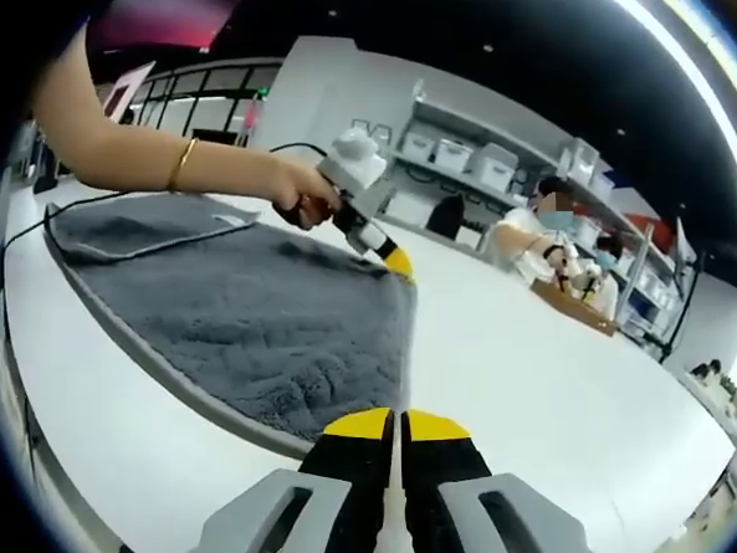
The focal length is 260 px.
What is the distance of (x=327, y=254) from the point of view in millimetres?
362

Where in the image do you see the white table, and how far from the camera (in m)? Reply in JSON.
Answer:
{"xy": [535, 353], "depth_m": 0.283}

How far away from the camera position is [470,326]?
30.0cm

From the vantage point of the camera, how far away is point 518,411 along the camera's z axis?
16.0cm

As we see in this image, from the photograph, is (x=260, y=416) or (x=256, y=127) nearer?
(x=260, y=416)

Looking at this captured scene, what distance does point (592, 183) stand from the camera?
1.80m

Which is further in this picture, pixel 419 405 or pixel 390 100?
pixel 390 100

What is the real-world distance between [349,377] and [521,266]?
1.18m

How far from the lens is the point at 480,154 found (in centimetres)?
194.4

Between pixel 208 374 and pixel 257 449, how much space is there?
46mm

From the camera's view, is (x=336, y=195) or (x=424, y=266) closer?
(x=336, y=195)

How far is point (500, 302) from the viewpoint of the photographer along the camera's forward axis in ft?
1.55

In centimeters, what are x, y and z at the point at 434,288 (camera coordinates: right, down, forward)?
(10.3, 1.9, 40.2)

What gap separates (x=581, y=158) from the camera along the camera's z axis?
1739mm

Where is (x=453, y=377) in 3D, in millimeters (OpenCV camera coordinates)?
(65, 78, 187)

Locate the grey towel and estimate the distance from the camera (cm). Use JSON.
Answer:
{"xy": [236, 316], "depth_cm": 15.3}

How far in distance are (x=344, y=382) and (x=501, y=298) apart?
469mm

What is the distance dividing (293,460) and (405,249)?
1.978ft

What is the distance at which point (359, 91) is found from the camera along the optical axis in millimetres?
2391
